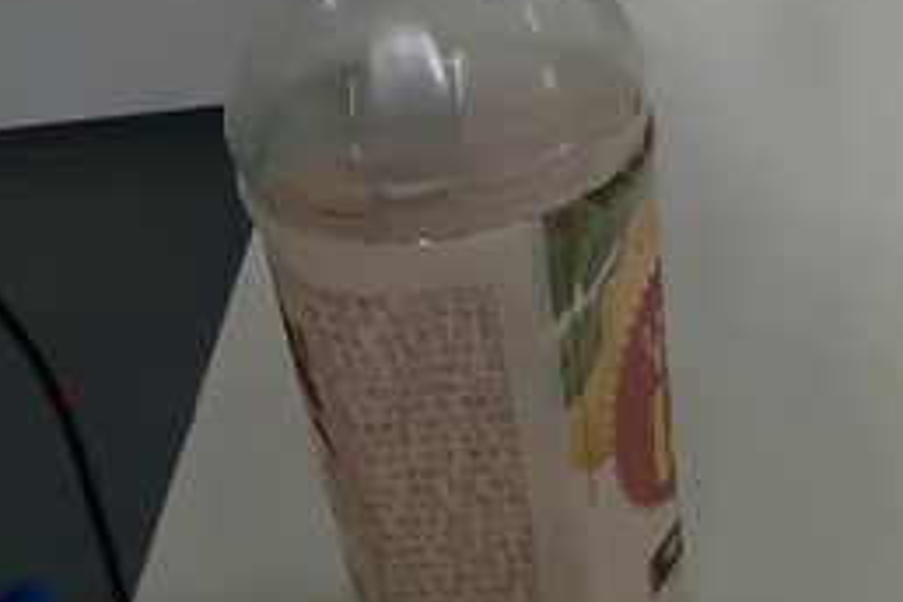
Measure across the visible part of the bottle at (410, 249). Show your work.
Real size ≈ 6.2 cm
Endpoints: (270, 271), (657, 211)
Apparent size = √((657 − 270)² + (271 − 211)²) = 392 px
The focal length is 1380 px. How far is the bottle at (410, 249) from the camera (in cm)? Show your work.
Depth = focal length × real size ÷ apparent size = 1380 × 6.2 ÷ 392 = 21.8 cm
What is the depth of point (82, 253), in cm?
184.3
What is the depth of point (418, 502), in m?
0.23
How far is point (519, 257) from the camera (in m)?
0.20
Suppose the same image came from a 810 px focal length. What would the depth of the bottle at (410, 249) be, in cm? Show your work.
Depth = focal length × real size ÷ apparent size = 810 × 6.2 ÷ 392 = 12.8 cm
